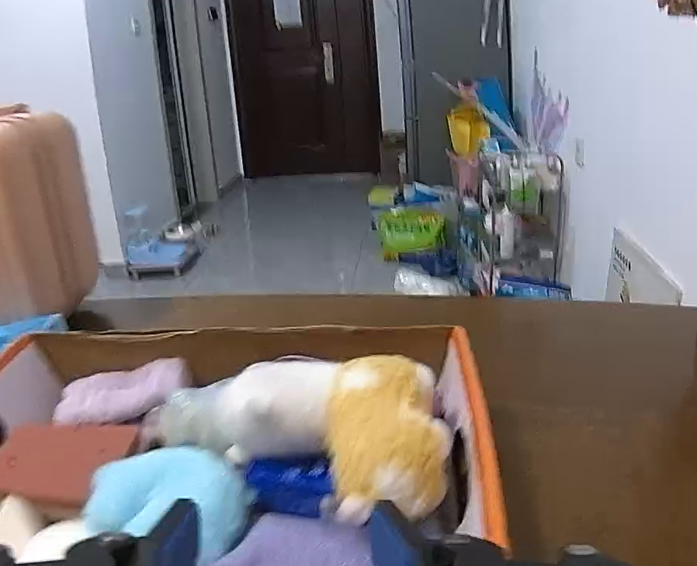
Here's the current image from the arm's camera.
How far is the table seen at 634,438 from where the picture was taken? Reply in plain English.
Roughly 37.0 cm.
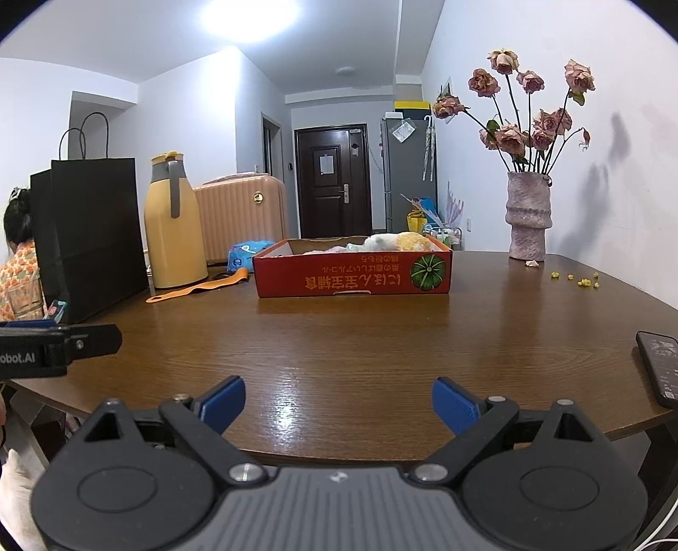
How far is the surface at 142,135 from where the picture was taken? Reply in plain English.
Roughly 268.5 cm.
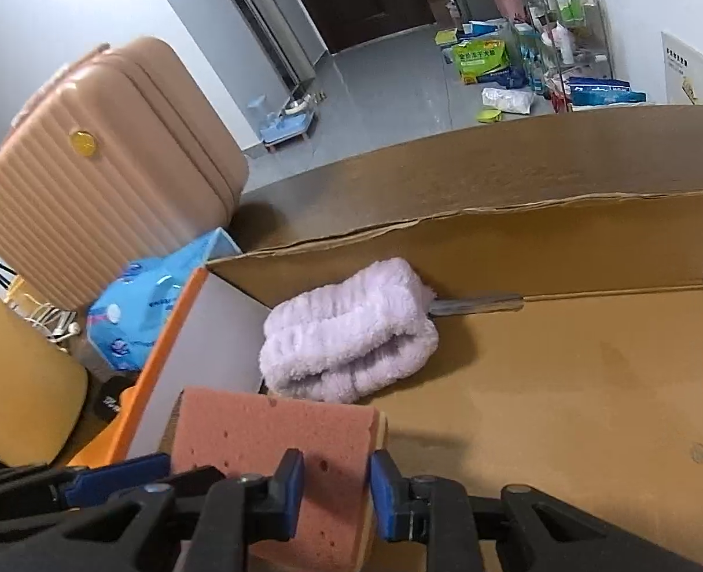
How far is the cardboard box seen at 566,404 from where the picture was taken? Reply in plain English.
Roughly 18.6 cm.
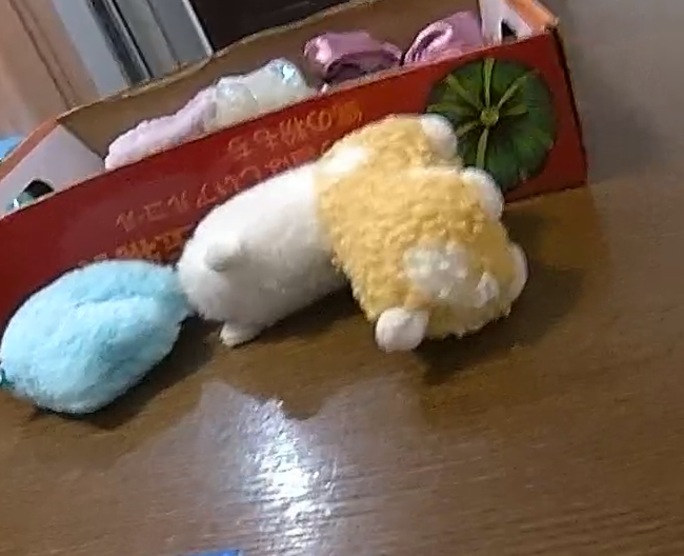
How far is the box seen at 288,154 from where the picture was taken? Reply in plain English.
Roughly 33.0 cm.
